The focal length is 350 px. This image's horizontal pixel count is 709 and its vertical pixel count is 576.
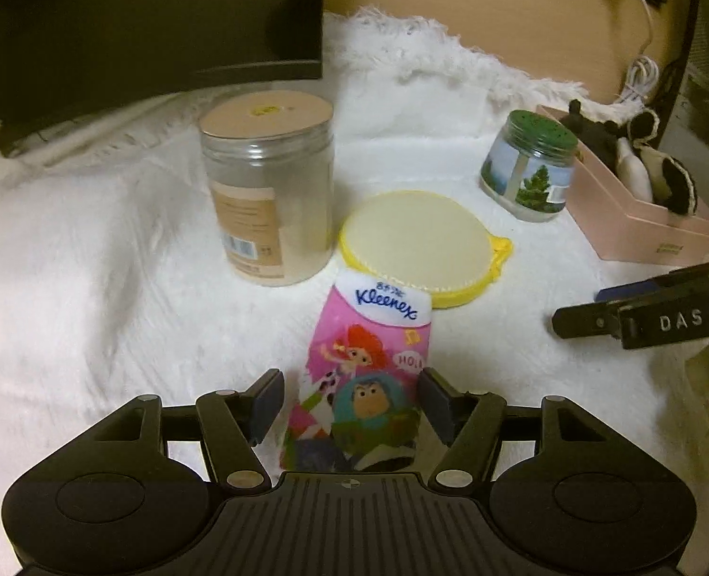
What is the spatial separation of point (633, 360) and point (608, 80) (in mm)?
465

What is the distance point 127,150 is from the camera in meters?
0.294

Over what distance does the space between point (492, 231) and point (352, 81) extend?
21.1cm

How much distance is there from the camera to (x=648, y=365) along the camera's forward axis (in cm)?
18.9

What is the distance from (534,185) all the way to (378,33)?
23.2 centimetres

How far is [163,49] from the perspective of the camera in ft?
0.724

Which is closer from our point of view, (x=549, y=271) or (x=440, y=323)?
(x=440, y=323)

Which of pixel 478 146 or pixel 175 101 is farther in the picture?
pixel 478 146

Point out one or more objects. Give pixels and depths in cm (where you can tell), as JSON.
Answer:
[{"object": "yellow sponge", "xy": [417, 241], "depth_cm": 22.7}, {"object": "pink Kleenex pack", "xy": [367, 357]}]

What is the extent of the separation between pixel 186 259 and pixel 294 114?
0.416ft

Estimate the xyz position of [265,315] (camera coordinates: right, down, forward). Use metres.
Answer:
(-0.052, 0.016, 0.203)

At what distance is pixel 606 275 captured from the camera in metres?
0.247

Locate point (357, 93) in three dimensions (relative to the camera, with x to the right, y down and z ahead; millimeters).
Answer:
(3, -203, 332)

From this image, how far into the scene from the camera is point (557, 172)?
0.791 feet

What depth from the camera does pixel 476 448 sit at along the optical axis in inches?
2.78

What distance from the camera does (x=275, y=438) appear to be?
0.480 ft

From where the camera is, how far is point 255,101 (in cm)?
18.0

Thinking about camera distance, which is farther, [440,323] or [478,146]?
[478,146]
